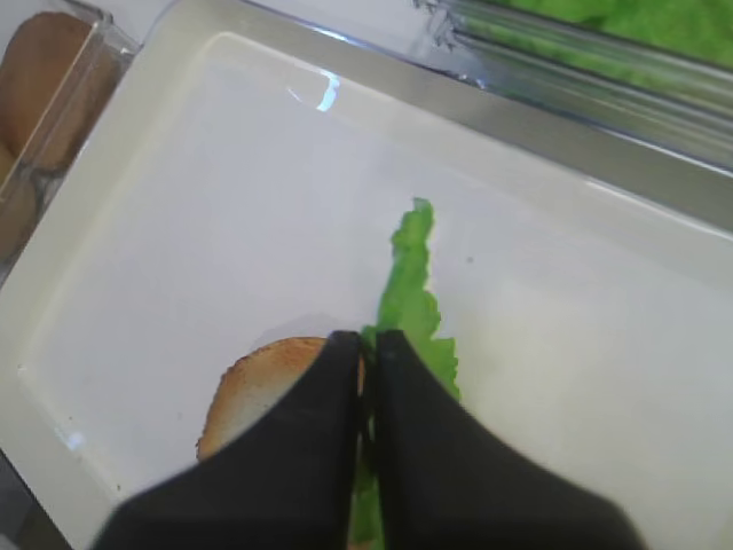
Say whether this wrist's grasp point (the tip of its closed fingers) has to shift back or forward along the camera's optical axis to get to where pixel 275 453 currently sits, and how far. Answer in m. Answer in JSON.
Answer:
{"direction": "back", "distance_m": 0.052}

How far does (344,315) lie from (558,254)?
0.091 m

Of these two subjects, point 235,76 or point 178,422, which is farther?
point 235,76

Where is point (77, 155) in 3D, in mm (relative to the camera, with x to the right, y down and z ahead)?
(-159, -56, 307)

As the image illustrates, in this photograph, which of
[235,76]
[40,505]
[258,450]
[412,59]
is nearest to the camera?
[258,450]

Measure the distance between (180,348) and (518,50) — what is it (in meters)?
0.201

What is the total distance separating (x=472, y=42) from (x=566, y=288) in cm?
9.3

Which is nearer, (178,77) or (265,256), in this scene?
(265,256)

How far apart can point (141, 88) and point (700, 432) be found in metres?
0.303

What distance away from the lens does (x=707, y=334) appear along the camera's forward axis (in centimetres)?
18.3

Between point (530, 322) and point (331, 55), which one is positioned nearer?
point (530, 322)

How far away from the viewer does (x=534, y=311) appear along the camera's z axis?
8.15 inches

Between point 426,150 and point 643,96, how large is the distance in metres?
0.092

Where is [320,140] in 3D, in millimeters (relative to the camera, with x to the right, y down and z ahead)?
(-24, -56, 269)

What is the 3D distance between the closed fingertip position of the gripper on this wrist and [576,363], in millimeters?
105

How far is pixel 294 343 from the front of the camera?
0.742 feet

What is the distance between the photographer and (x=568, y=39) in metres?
0.174

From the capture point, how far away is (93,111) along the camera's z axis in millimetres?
315

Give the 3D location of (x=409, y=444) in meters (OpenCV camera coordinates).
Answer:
(0.005, 0.024, 0.073)

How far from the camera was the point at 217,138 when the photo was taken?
0.298 meters

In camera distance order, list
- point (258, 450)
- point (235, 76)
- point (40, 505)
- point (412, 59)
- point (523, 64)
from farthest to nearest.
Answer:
point (235, 76) > point (40, 505) > point (412, 59) > point (523, 64) > point (258, 450)

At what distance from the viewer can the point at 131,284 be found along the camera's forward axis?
29.8cm

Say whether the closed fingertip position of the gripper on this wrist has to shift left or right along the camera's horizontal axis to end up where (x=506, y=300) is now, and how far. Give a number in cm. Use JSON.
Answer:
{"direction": "right", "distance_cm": 5.3}

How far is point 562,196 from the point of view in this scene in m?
0.213

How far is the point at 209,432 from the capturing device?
0.227m

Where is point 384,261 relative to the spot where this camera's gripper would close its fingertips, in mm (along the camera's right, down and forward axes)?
(7, -23, 115)

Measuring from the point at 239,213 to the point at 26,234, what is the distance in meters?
0.130
